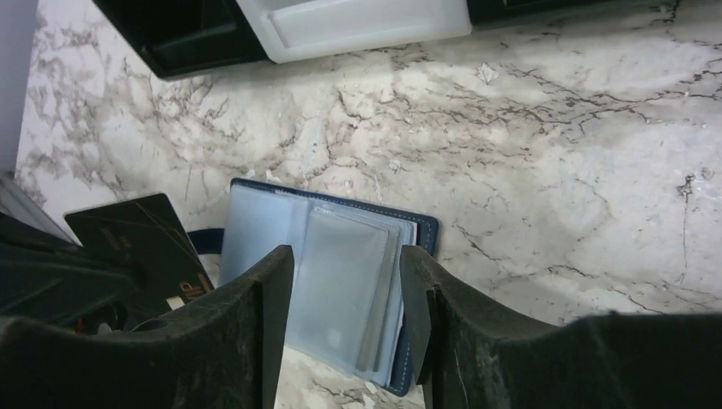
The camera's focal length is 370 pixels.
Work out how far point column 223, row 124 is from the camera's viewpoint. A rough figure will do.

Approximately 297 mm

Checking: how far is point column 482, row 239 from my camera right now? A rough figure will do.

Approximately 191 mm

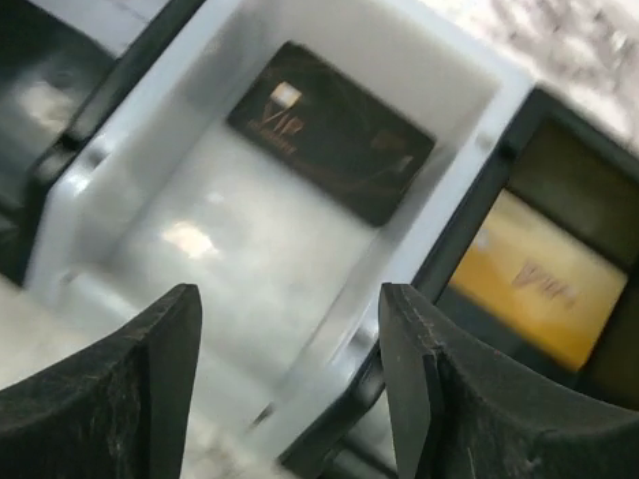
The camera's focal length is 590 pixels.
Work out how far point column 101, row 374 is from the camera's viewpoint. A rough figure will do.

Approximately 88 mm

Checking: how far is point column 163, row 178 from my camera right now? A rough figure will do.

Approximately 270 mm

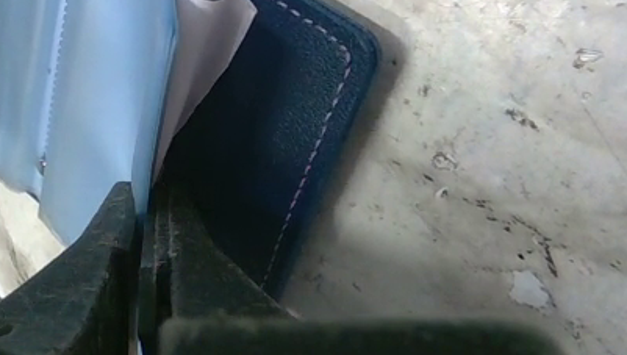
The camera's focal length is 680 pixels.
Work out how far point column 74, row 158 is from the camera's viewpoint. A rough figure will do.

Approximately 167 mm

Checking: how far is point column 555, row 180 from my camera right now? A rough figure will do.

Approximately 106 mm

